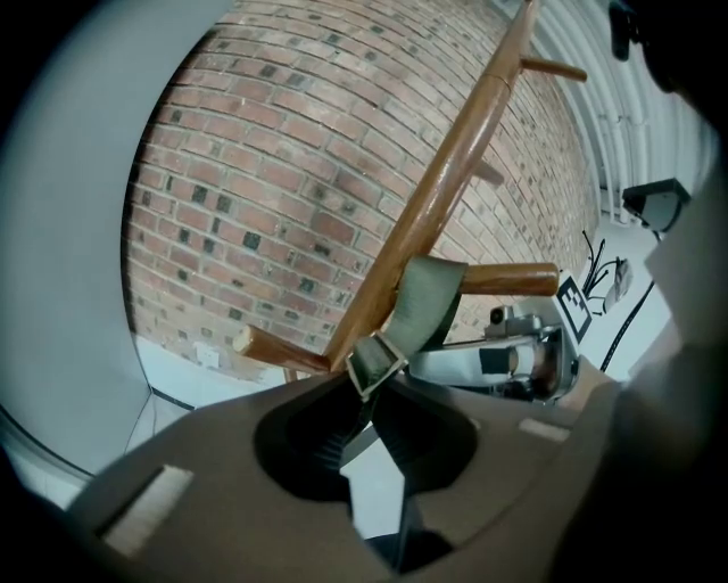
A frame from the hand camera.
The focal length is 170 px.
[request] Quick check: how far is the spot at (226,153) from the spot at (247,315)?
[A] 243.1 centimeters
[B] 78.1 centimeters
[C] 137.8 centimeters
[D] 44.3 centimeters
[reply] D
[request] farther from camera: the spot at (436,161) or the spot at (429,137)?
[A] the spot at (429,137)
[B] the spot at (436,161)
[reply] A
[request] Order the spot at (275,276) and the spot at (250,334) by distance to the camera: which is closest?
[A] the spot at (275,276)
[B] the spot at (250,334)
[reply] B
[request] Kindly provide the distance between the spot at (275,276) and the spot at (436,161).
[A] 86.4 centimeters
[B] 11.5 centimeters
[C] 44.1 centimeters
[D] 22.5 centimeters
[reply] C
[request] At what distance from the camera does the spot at (247,315) appear?
[A] 12.4 centimeters
[B] 23.9 centimeters
[C] 46.1 centimeters
[D] 89.1 centimeters
[reply] C
